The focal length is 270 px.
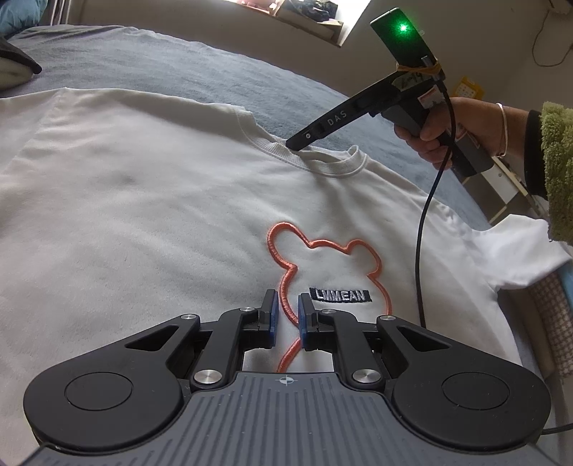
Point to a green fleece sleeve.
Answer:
(558, 172)

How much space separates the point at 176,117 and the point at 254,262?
0.175 metres

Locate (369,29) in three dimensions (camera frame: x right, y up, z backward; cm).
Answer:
(41.0, 104.2, -101.1)

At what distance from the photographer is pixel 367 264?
0.706 ft

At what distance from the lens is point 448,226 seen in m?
0.371

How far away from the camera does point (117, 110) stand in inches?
7.83

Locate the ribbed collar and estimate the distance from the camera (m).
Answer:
[336,163], 0.312 m

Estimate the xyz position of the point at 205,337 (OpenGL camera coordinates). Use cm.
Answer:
(-2.9, -3.6, -8.8)

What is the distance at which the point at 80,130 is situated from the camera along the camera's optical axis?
0.163 m

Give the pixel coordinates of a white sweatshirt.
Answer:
(143, 214)

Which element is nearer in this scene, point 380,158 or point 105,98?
point 105,98

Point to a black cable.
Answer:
(419,233)

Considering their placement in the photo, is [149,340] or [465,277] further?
[465,277]

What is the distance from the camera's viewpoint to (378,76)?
3.925 ft

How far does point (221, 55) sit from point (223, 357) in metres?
0.626

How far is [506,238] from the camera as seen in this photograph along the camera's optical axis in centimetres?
36.4

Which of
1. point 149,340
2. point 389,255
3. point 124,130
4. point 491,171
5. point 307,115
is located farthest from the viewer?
point 491,171

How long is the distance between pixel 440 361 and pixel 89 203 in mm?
187

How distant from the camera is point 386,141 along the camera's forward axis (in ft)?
1.723

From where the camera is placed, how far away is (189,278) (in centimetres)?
13.6

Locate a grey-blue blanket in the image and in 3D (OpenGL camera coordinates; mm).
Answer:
(178,72), at (-165, 249, -327)

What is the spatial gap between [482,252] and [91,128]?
21.51 inches
